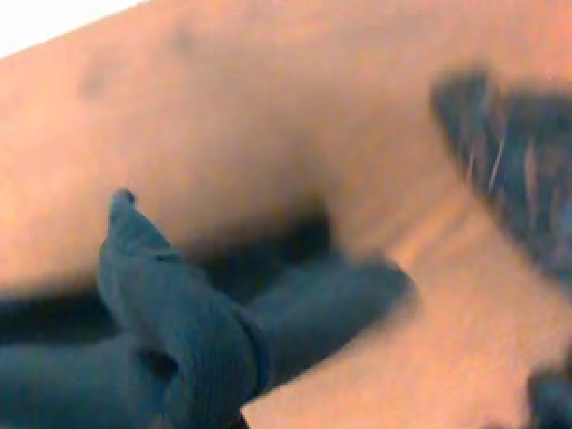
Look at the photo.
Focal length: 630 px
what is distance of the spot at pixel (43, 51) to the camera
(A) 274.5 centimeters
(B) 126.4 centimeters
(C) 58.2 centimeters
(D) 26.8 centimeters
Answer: (C)
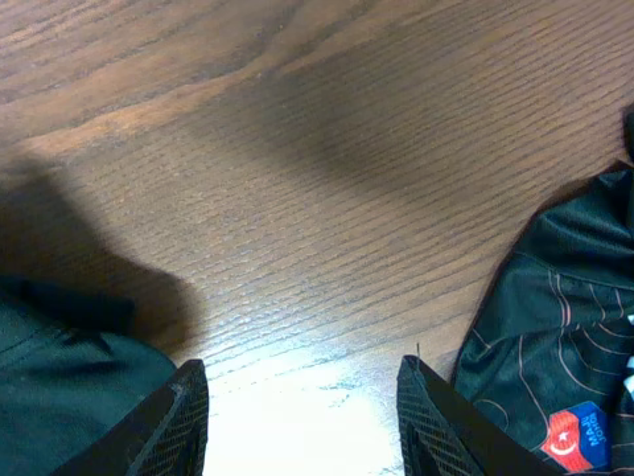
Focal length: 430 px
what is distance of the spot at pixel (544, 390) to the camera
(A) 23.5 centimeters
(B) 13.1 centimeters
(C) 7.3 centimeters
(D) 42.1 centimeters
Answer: (A)
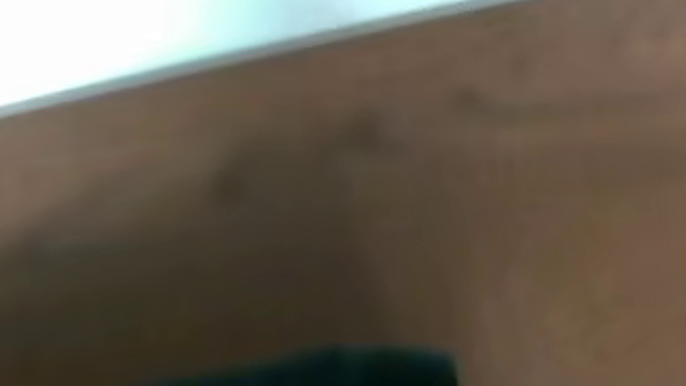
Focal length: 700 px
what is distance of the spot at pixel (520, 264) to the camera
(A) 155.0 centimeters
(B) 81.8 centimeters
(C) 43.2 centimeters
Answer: (C)
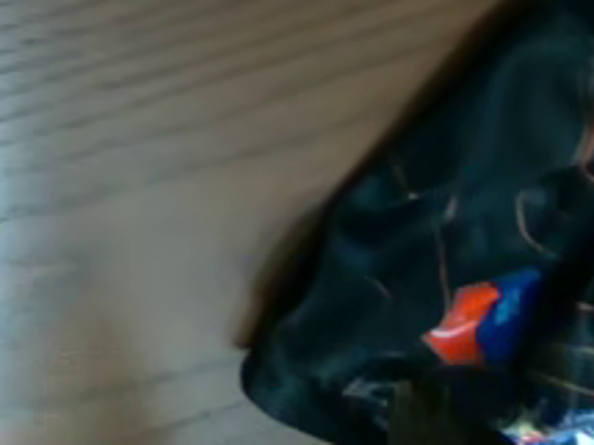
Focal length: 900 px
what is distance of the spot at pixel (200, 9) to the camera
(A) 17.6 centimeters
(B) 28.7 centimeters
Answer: (A)
